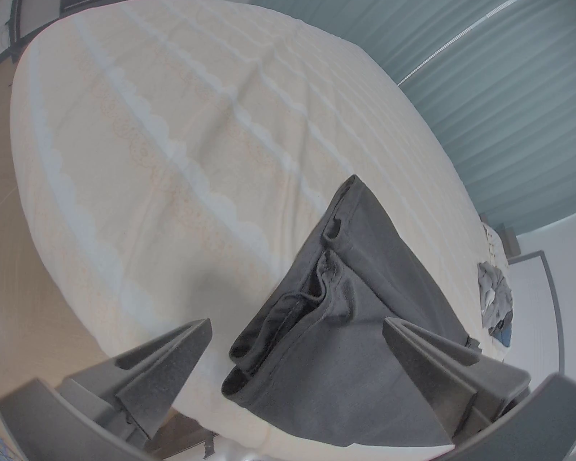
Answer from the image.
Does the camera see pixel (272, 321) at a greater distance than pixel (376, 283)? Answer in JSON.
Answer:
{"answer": false}
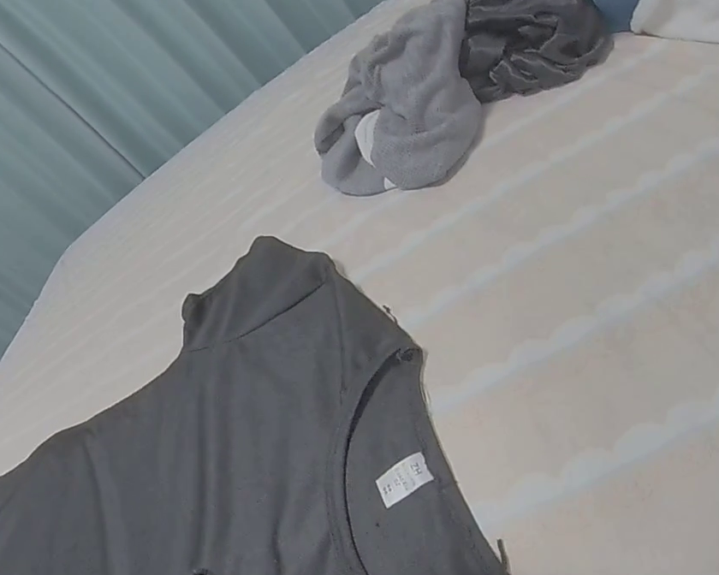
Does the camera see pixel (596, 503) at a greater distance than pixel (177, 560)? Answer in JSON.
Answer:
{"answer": false}
